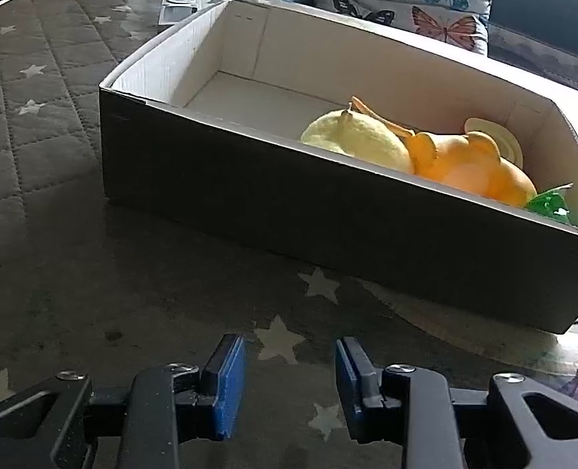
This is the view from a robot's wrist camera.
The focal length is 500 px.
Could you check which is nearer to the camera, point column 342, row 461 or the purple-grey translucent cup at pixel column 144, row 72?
purple-grey translucent cup not visible
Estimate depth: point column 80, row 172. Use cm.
28.2
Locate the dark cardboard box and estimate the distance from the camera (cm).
column 342, row 212, 22.8 cm
